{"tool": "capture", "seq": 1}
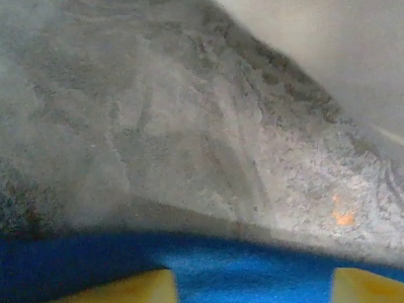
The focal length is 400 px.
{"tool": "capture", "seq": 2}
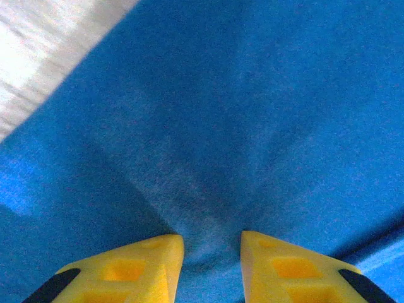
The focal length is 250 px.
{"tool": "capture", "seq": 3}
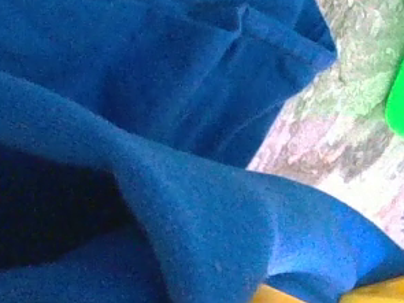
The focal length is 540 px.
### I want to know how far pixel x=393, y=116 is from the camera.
45.5 cm.

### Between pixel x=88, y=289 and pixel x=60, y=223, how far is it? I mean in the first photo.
1.6 cm.

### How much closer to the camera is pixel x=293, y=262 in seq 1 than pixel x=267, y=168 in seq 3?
24.8 cm.

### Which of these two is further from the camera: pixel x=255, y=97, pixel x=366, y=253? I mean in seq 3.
Pixel x=255, y=97.

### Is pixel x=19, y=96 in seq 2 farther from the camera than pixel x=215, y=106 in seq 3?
No.

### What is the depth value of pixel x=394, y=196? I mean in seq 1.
11.3 cm.

